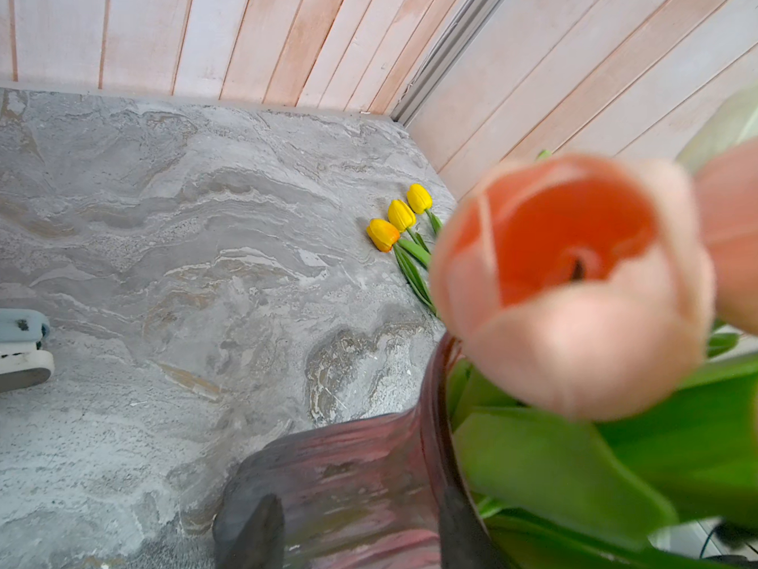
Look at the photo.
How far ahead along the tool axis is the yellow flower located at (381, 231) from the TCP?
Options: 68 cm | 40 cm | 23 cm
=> 40 cm
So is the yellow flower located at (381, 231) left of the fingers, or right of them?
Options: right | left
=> right
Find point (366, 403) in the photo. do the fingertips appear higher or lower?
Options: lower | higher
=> lower
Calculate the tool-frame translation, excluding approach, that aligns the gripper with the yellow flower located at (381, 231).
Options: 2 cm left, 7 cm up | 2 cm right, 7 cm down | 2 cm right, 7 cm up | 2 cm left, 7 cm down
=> 2 cm right, 7 cm down
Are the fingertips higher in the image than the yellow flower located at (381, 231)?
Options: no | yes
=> no
